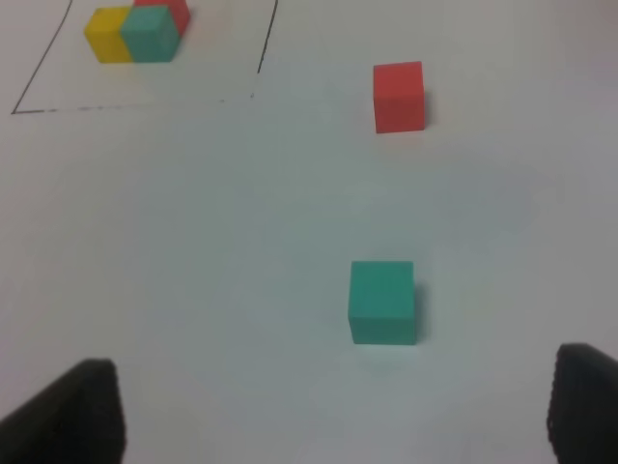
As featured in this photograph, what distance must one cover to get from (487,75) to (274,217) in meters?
0.23

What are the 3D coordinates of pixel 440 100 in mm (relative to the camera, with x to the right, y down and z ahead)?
(118, -119, 514)

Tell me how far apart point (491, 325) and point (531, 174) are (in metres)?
0.14

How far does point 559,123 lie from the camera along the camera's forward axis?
47.7 centimetres

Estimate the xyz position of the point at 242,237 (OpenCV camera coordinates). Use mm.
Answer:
(-50, 1, 459)

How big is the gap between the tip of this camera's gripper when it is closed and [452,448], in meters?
0.26

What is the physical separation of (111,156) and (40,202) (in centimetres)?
7.4

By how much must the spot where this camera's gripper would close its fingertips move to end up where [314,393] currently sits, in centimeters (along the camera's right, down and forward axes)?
(0.0, 7.1, 25.5)

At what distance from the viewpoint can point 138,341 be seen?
41.8 centimetres

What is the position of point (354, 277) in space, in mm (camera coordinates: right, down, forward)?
(31, 28, 377)

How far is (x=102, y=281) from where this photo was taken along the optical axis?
17.90 inches

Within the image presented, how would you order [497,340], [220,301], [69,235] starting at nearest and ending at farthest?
[497,340], [220,301], [69,235]

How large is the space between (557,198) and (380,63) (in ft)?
0.71

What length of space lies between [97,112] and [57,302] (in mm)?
215

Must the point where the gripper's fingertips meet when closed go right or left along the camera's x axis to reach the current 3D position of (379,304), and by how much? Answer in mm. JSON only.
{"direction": "right", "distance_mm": 41}

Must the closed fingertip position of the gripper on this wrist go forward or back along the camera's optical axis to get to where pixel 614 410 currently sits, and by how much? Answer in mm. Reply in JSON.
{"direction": "back", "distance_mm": 25}

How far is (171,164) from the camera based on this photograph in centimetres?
52.0

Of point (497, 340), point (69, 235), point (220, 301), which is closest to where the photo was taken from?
point (497, 340)

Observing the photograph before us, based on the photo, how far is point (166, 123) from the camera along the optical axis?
553 mm

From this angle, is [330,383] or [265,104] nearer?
[330,383]

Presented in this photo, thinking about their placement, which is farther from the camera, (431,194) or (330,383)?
(431,194)

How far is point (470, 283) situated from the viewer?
0.40 metres

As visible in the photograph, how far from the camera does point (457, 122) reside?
0.49 metres

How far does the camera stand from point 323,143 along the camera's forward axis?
506mm

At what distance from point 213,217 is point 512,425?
10.55 inches

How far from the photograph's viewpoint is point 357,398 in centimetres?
36.8

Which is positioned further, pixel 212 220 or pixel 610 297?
pixel 212 220
